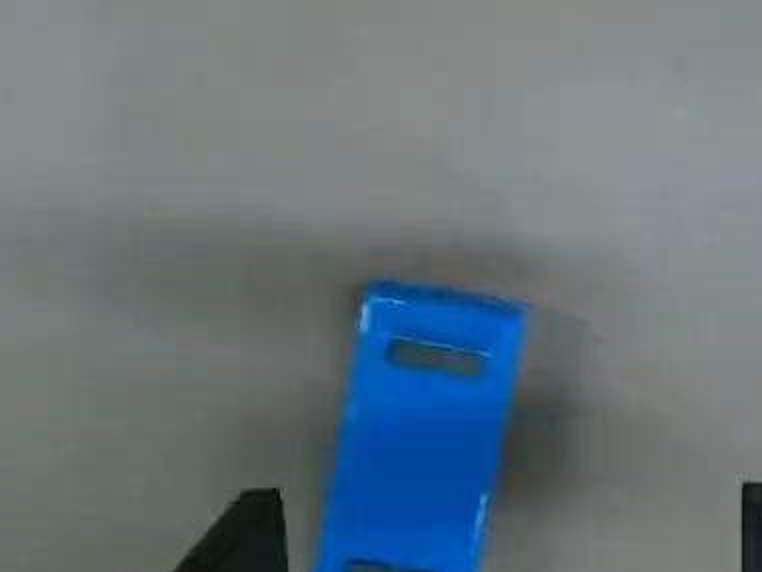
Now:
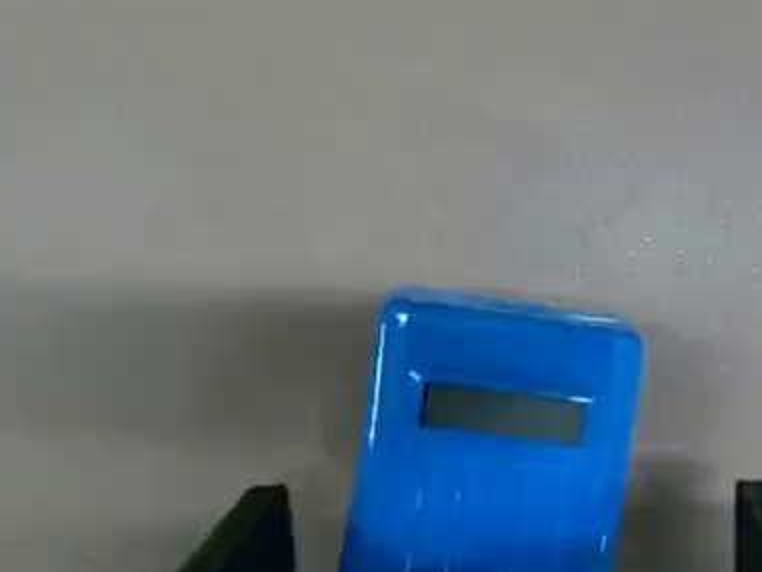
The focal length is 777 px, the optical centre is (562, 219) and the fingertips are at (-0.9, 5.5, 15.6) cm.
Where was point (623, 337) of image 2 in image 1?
[510, 316]
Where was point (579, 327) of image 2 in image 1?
[484, 310]
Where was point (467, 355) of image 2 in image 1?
[416, 325]
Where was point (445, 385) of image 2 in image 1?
[402, 341]
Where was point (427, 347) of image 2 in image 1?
[390, 320]
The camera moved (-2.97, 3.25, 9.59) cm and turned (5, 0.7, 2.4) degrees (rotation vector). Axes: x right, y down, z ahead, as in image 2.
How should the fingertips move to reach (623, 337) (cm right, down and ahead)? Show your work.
Same point in image 1: (510, 316)
Lens distortion: small
Without the rotation = (510, 316) rotated by (-5, -0.7, -2.4) degrees = (505, 388)
Disparity in x = 505 - 623 = -118 px
Pixels from centre = 505 - 562 = -57 px
Depth = (focal length * move right - pixels from centre * move ahead) / disparity = (777 * (-2.97) - (-57) * 9.59) / (-118) = (-2307.69 - (-546.63)) / (-118) = -1761.06 / (-118) = 14.9 cm
Right of the camera = (x - centre x) * depth / focal length = (623 - 562) * 14.9 / 777 = 1.2 cm
Down from the camera = (y - centre y) * depth / focal length = (337 - 219) * 14.9 / 777 = 2.3 cm
Offset = (right, down, depth) - fingertips = (1.2, 2.3, 14.9) - (-0.9, 5.5, 15.6) = (2.1, -3.2, -0.7) cm
Between the fingers? no
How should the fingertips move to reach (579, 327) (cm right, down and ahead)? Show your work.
Same point in image 1: (484, 310)
Lens distortion: small
Without the rotation = (484, 310) rotated by (-5, -0.7, -2.4) degrees = (479, 383)
Disparity in x = 479 - 579 = -100 px
Pixels from centre = 479 - 562 = -83 px
Depth = (focal length * move right - pixels from centre * move ahead) / disparity = (777 * (-2.97) - (-83) * 9.59) / (-100) = (-2307.69 - (-795.97)) / (-100) = -1511.72 / (-100) = 15.1 cm
Right of the camera = (x - centre x) * depth / focal length = (579 - 562) * 15.1 / 777 = 0.3 cm
Down from the camera = (y - centre y) * depth / focal length = (327 - 219) * 15.1 / 777 = 2.1 cm
Offset = (right, down, depth) - fingertips = (0.3, 2.1, 15.1) - (-0.9, 5.5, 15.6) = (1.2, -3.4, -0.5) cm
Between the fingers? no
